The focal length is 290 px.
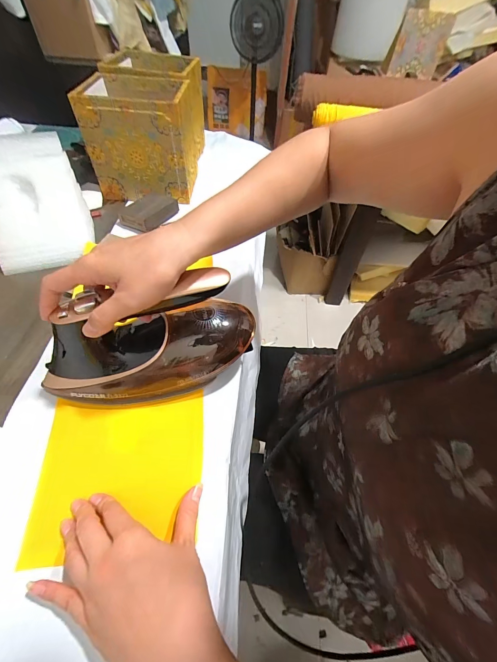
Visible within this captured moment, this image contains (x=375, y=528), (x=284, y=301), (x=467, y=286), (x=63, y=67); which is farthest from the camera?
(x=284, y=301)

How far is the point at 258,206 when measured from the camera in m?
0.298

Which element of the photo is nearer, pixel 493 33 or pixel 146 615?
pixel 146 615

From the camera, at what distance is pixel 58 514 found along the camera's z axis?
289mm

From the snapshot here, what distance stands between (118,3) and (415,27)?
3.371 ft

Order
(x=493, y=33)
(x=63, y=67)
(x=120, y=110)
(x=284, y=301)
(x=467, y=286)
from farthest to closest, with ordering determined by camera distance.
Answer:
(x=493, y=33) → (x=284, y=301) → (x=63, y=67) → (x=120, y=110) → (x=467, y=286)

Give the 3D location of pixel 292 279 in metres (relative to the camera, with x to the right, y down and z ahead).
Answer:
(0.214, -0.246, 1.384)

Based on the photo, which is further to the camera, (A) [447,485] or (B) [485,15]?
(B) [485,15]

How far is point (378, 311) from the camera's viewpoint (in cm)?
22.2

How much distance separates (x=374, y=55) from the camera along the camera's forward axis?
1.996 m

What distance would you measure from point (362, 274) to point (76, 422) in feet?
4.567

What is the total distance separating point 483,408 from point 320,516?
1.001ft

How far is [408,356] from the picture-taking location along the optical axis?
0.675 feet

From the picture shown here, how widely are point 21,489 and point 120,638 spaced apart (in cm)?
19.4

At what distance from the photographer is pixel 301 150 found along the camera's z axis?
31.5 centimetres

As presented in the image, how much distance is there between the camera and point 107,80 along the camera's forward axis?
0.583 meters

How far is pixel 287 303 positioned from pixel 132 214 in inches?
38.79

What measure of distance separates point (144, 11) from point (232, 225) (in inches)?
60.51

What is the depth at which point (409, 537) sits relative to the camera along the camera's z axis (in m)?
0.190

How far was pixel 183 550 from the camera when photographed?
235 millimetres

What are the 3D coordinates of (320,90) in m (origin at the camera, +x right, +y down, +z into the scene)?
(0.233, -0.776, 0.932)

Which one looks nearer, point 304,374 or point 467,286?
point 467,286

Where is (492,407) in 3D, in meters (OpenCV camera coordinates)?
(0.121, 0.038, 0.142)
